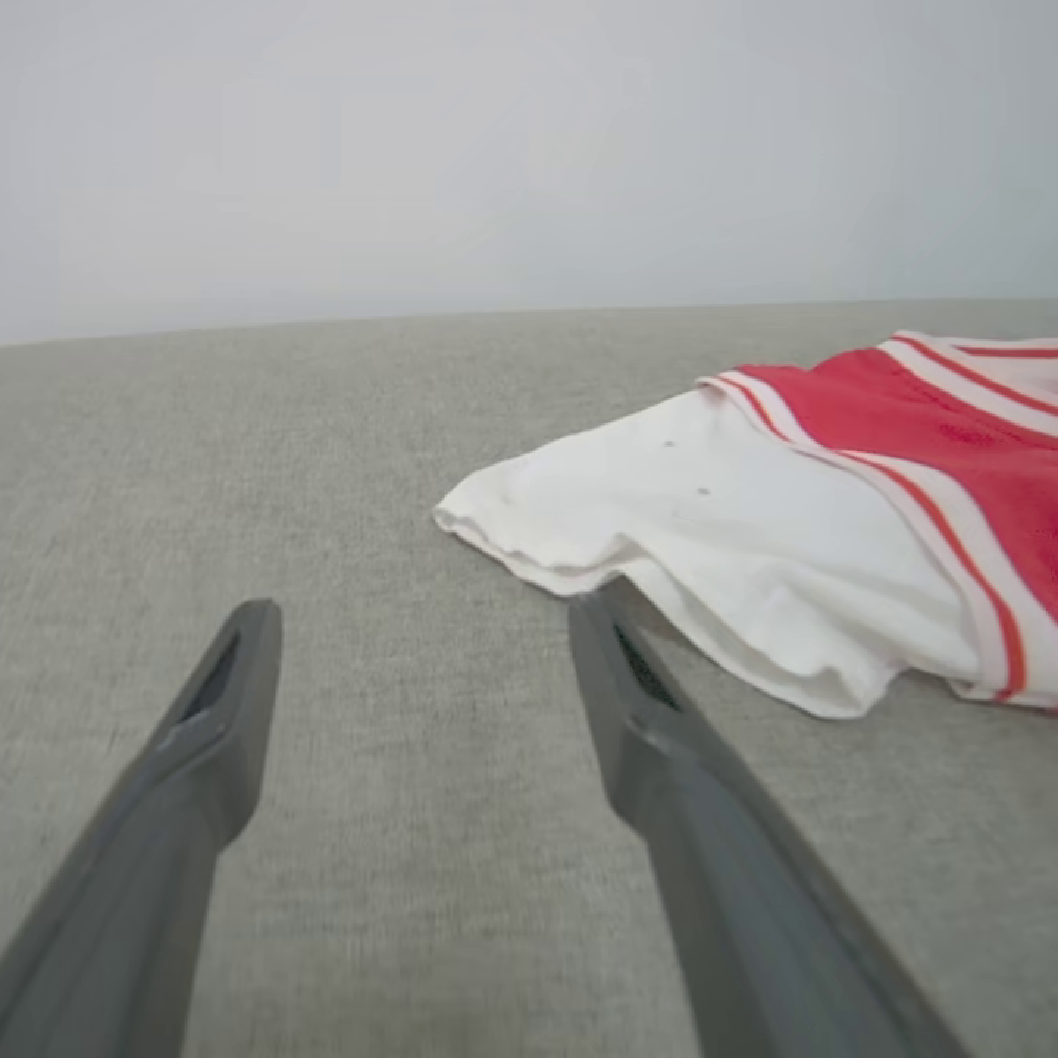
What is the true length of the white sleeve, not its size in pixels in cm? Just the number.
13.4
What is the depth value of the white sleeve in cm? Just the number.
22.2
